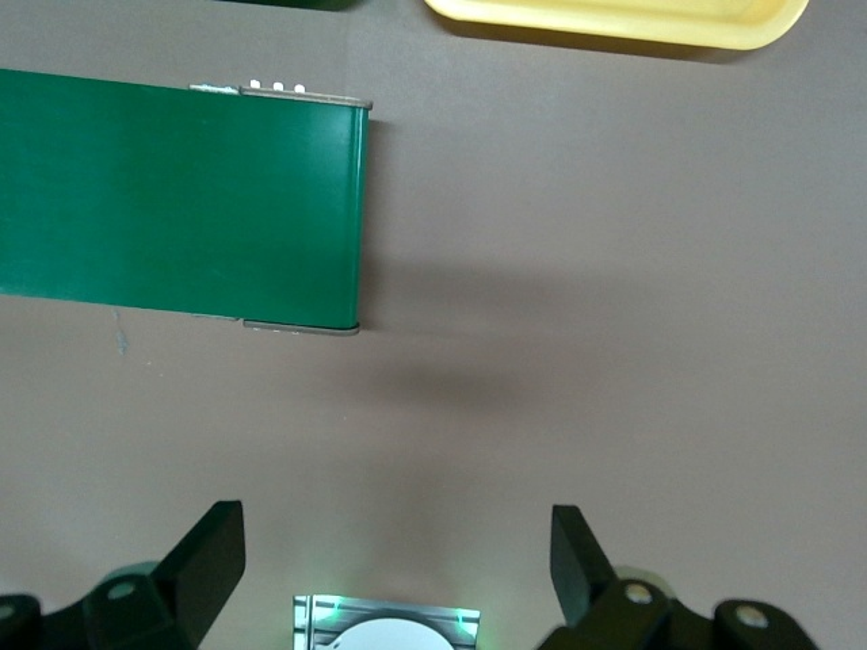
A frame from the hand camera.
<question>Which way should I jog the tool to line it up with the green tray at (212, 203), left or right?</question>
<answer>left</answer>
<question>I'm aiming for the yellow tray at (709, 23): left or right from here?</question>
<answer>right</answer>
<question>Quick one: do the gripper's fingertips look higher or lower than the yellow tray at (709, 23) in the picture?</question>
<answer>lower</answer>
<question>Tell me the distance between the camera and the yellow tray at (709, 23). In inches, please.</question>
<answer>approximately 13.9 inches</answer>
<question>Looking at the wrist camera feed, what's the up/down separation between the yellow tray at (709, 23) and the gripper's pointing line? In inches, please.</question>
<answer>9.6 inches up</answer>
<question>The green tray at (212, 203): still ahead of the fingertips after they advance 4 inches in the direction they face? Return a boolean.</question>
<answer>true</answer>
